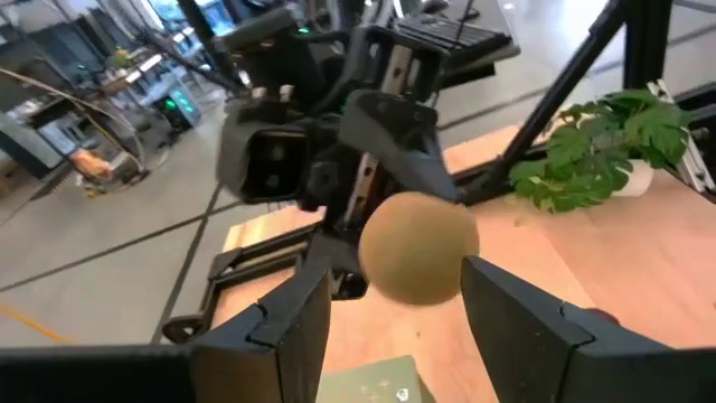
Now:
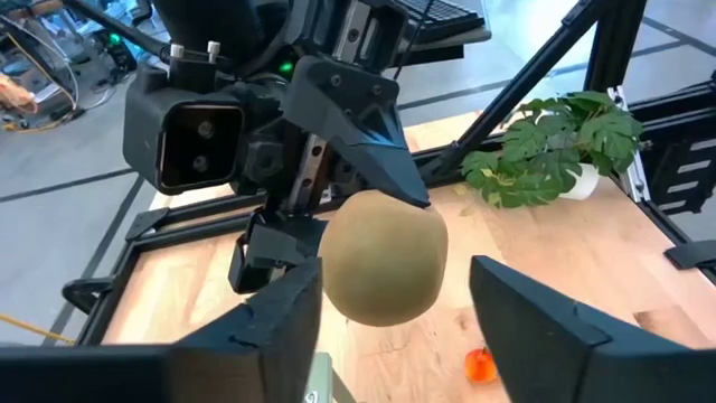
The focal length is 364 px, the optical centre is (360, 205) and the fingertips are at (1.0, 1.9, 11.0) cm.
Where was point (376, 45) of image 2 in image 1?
[418, 80]
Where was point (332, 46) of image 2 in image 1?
[380, 83]
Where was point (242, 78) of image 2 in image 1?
[310, 115]
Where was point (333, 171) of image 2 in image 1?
[384, 190]
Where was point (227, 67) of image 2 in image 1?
[297, 106]
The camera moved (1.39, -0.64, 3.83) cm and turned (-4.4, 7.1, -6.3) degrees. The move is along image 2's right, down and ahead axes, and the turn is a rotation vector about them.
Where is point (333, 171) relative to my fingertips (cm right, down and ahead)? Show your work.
Match in image 1: (384, 190)
Lens distortion: small
Corrected for the turn = (384, 190) rotated by (4.4, -7.1, 6.3) degrees = (342, 162)
Disparity in x = 342 - 333 = 9 px, too small to triangulate
Depth ~ 21.7 cm
Right of the camera = (x - centre x) * depth / focal length = (333 - 360) * 21.7 / 364 = -1.6 cm
Down from the camera = (y - centre y) * depth / focal length = (171 - 205) * 21.7 / 364 = -2.0 cm
Offset = (right, down, depth) - fingertips = (-1.6, -2.0, 21.7) - (1.0, 1.9, 11.0) = (-2.6, -3.9, 10.7) cm
Between the fingers? no
